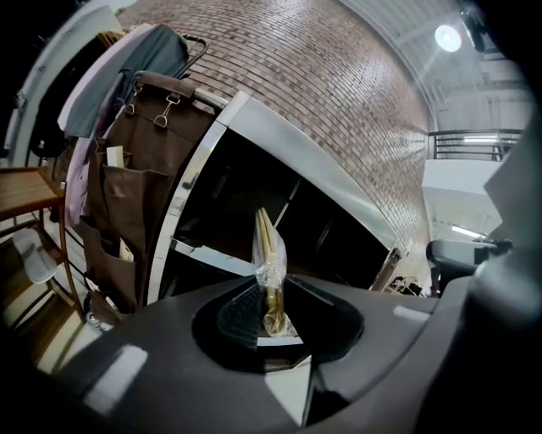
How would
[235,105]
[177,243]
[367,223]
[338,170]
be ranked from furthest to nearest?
1. [367,223]
2. [338,170]
3. [177,243]
4. [235,105]

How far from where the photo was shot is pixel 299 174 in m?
0.245

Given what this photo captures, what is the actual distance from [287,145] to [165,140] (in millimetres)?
235

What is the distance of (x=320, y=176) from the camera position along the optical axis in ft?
0.847

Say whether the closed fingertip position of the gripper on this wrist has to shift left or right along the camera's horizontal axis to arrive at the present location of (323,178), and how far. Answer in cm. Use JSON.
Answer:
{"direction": "right", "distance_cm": 10.3}

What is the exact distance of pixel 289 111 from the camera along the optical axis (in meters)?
0.688

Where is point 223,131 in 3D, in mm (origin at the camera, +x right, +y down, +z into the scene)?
(-82, -143, 190)

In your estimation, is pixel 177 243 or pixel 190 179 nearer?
pixel 190 179

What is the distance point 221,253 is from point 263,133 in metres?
0.260

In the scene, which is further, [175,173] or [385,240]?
[385,240]

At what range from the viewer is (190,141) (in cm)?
19.4

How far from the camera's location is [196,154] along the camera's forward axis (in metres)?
0.186

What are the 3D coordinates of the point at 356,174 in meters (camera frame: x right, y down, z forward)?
(0.701, -0.339, 0.928)

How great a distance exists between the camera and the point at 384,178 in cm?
106.2

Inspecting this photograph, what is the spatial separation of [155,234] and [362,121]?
1505mm

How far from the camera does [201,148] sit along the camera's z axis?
0.186 meters

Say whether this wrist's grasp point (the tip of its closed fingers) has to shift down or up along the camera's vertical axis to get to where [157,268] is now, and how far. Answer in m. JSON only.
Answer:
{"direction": "down", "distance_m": 0.057}

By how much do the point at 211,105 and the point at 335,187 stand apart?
311mm

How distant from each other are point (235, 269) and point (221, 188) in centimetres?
44.8

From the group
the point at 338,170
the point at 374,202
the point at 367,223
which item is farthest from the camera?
the point at 374,202

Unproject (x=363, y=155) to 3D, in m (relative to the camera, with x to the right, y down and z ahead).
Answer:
(0.801, -0.518, 0.918)

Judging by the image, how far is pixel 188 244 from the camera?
23.5cm

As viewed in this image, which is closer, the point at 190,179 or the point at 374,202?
the point at 190,179

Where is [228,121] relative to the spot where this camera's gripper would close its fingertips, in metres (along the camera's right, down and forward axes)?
(-0.083, -0.215, 0.077)

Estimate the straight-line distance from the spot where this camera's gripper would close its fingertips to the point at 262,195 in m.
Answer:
0.592

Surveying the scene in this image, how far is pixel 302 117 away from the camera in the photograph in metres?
0.719

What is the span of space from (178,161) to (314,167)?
267 mm
